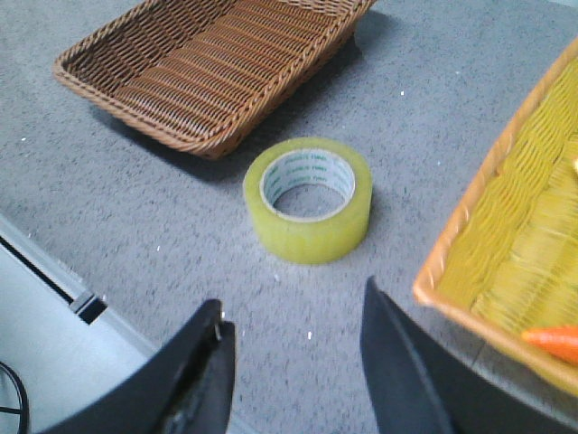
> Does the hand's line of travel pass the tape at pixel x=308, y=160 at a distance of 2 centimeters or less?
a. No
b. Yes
a
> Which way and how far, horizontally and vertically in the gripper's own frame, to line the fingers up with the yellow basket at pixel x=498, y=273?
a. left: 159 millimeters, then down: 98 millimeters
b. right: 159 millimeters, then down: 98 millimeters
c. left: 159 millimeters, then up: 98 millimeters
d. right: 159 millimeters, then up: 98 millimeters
b
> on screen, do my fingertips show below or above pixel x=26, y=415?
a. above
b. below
a
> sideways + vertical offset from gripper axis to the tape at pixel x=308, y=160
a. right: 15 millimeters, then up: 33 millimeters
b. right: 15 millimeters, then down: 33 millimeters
b
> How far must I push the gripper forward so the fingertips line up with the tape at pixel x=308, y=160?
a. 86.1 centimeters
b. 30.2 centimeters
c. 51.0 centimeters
b
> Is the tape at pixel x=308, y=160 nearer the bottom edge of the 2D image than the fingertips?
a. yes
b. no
b
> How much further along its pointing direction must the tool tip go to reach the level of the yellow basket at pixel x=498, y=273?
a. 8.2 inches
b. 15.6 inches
a
